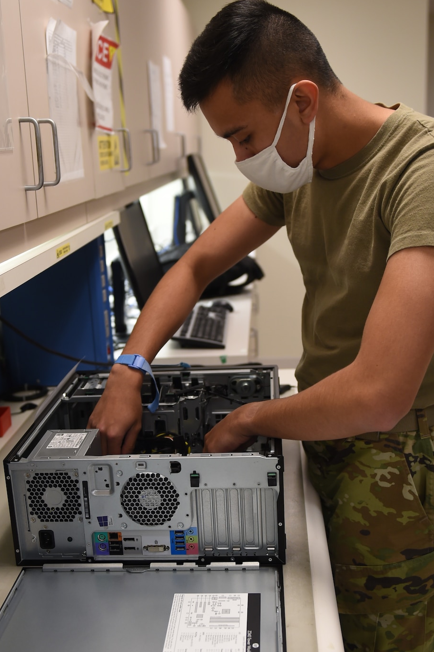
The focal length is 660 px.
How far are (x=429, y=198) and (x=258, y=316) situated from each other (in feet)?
11.7

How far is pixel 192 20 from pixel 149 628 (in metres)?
4.01

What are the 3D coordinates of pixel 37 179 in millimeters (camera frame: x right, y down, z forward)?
(-298, -243, 1108)

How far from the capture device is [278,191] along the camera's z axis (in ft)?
3.88

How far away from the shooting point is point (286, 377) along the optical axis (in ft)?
5.95

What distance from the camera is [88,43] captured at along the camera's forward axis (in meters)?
1.45

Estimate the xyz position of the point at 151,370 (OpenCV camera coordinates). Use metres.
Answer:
(-0.12, 0.08, 1.24)

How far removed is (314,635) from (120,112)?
1400 millimetres

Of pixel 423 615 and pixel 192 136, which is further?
pixel 192 136

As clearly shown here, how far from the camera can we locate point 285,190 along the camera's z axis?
1.17 meters

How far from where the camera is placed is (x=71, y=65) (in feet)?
4.30

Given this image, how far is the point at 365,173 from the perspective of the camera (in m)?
1.10

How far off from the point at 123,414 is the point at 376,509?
46 cm

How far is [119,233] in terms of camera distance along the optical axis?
186cm

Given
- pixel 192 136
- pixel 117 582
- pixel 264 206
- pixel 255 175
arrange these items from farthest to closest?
pixel 192 136 > pixel 264 206 > pixel 255 175 > pixel 117 582

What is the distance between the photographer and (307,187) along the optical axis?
4.10ft

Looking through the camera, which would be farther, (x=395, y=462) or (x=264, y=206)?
(x=264, y=206)

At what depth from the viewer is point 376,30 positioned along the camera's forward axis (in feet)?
13.5

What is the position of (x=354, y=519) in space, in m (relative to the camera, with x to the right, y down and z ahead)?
(0.24, 0.33, 1.14)

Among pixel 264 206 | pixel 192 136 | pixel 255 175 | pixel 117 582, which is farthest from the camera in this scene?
pixel 192 136

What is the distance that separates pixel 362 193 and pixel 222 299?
1.65 meters

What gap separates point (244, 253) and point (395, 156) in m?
0.49

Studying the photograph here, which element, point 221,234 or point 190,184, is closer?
point 221,234
